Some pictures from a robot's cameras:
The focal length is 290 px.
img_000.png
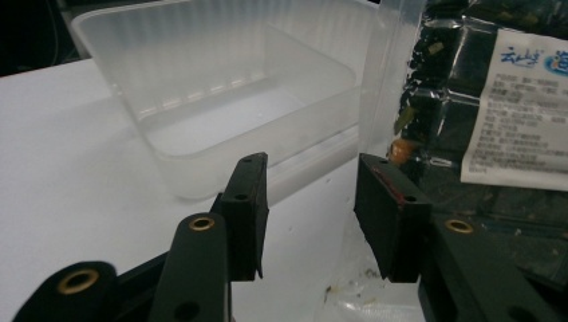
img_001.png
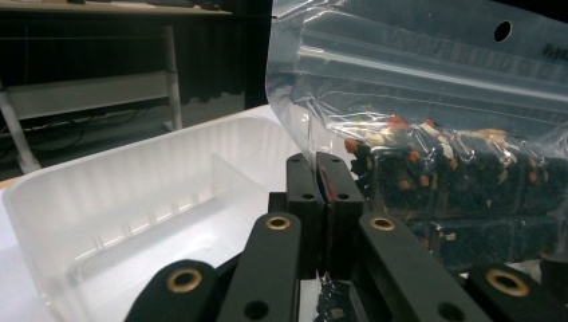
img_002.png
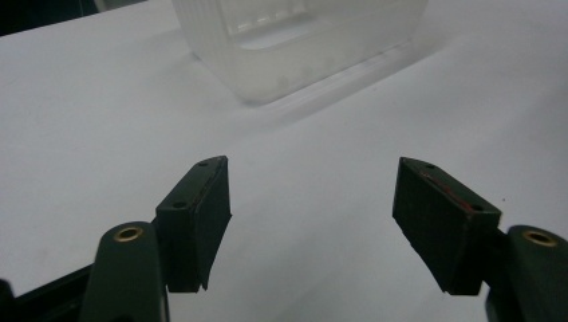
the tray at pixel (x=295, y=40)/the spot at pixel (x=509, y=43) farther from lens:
spot at pixel (x=509, y=43)
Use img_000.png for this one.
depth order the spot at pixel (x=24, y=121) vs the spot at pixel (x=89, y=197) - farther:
spot at pixel (x=24, y=121)
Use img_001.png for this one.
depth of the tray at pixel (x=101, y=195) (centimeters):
25.1
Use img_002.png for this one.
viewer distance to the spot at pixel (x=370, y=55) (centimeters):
28.0
